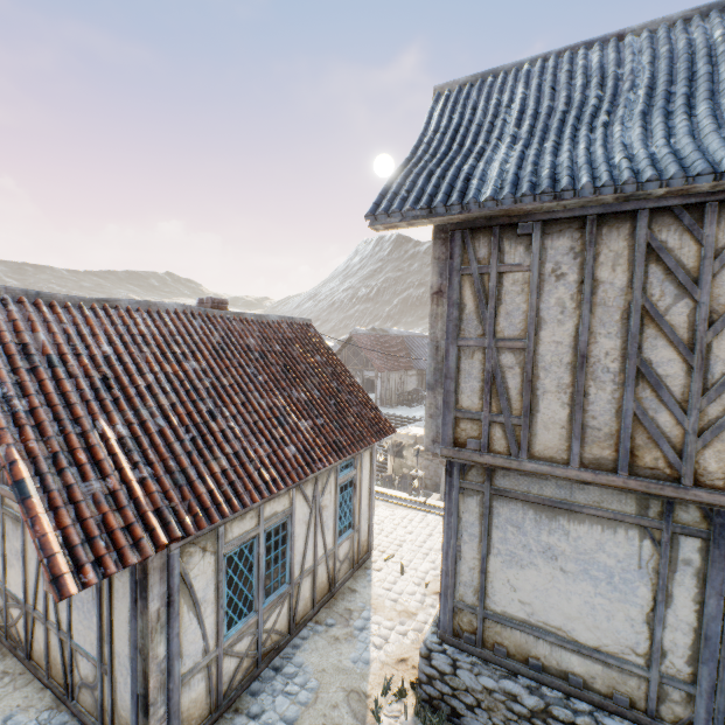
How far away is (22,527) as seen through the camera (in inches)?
234

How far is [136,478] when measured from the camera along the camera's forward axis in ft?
15.6

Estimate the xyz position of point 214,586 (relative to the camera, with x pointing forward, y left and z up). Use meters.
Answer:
(5.19, 2.06, -3.12)

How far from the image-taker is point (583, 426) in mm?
4097

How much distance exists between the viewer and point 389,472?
22624mm

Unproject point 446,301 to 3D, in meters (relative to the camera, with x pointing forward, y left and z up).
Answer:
(4.82, -1.09, 0.78)

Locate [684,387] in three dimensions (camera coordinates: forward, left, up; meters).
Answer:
(3.66, -3.19, -0.24)

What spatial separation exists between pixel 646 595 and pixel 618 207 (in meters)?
4.44

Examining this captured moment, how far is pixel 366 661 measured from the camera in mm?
6360

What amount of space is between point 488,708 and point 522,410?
424cm

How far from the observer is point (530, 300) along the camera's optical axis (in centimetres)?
427

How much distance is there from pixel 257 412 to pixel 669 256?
6369 mm

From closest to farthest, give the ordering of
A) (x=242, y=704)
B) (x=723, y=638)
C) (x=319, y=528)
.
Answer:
(x=723, y=638), (x=242, y=704), (x=319, y=528)

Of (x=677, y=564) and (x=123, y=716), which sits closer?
(x=677, y=564)

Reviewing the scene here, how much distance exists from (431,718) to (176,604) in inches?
156

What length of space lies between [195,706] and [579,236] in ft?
25.0

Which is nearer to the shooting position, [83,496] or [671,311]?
[671,311]

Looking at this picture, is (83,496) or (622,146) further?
(83,496)

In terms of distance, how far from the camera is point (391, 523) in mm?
11179

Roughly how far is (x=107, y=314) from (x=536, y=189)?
6637 millimetres

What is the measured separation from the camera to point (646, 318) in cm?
379

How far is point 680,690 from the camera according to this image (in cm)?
424

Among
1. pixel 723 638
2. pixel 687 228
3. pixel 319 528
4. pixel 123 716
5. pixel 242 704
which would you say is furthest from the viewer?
pixel 319 528
